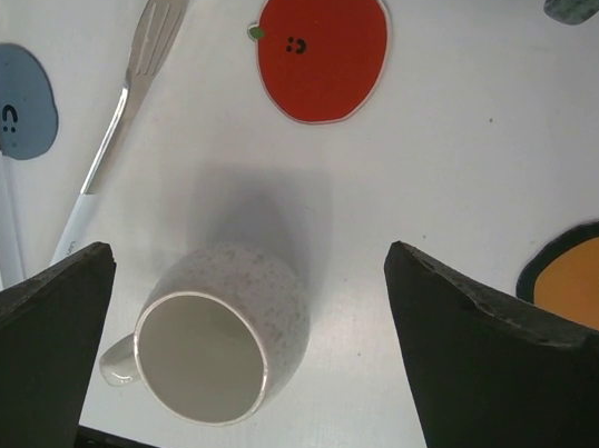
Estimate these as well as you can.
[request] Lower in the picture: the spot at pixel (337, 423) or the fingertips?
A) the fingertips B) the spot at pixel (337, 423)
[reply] B
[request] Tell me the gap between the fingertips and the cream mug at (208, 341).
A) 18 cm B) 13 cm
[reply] A
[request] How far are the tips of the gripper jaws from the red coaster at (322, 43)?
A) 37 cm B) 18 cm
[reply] B
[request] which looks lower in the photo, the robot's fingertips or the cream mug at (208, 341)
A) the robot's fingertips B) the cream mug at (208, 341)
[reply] B
